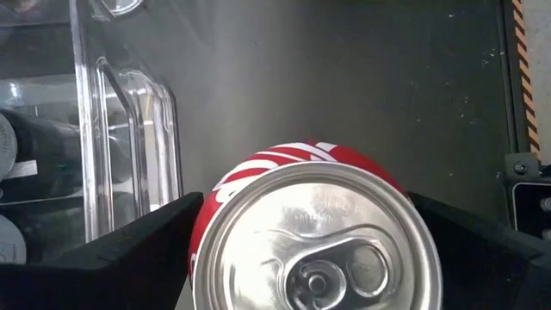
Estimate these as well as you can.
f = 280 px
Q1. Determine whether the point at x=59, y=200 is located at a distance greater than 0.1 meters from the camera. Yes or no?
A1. yes

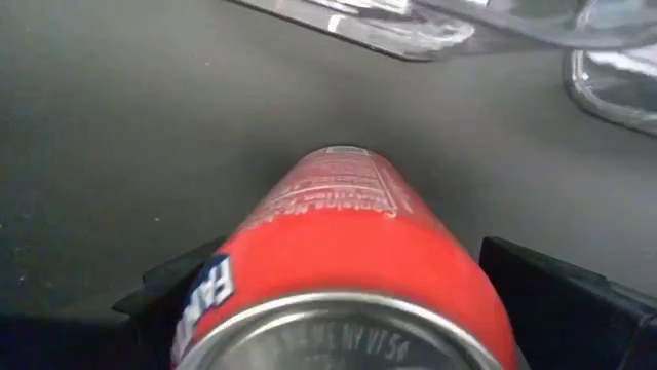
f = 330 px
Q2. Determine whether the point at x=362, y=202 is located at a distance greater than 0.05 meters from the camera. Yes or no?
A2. yes

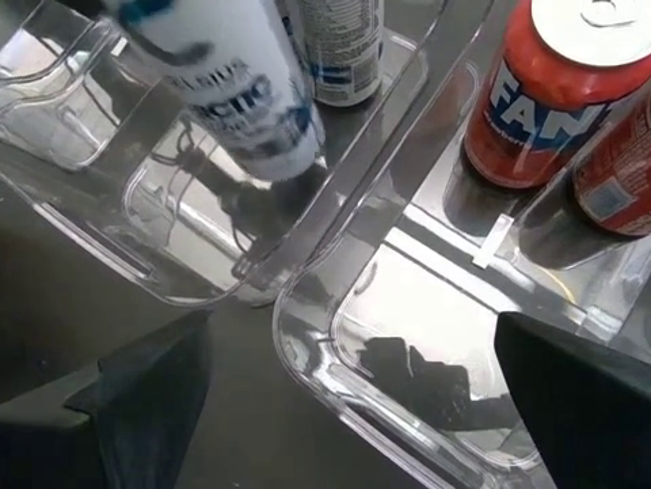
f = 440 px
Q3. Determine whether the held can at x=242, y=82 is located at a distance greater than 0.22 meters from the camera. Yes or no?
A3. no

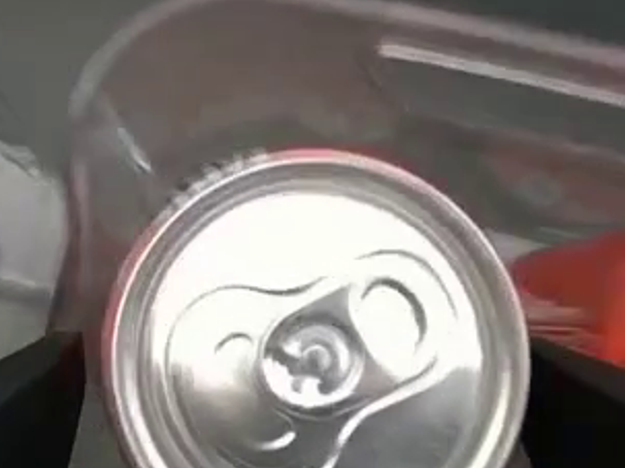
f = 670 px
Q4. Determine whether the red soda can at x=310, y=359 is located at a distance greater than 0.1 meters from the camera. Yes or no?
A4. no

